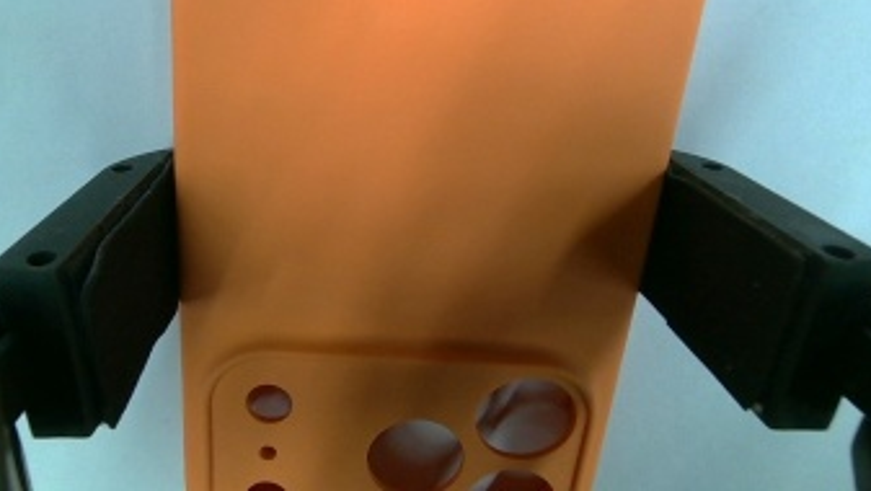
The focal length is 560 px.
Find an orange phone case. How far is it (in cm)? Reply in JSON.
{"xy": [438, 19], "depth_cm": 7.4}
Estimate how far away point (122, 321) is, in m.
0.072
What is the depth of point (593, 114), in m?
0.079
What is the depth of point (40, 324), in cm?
6.3
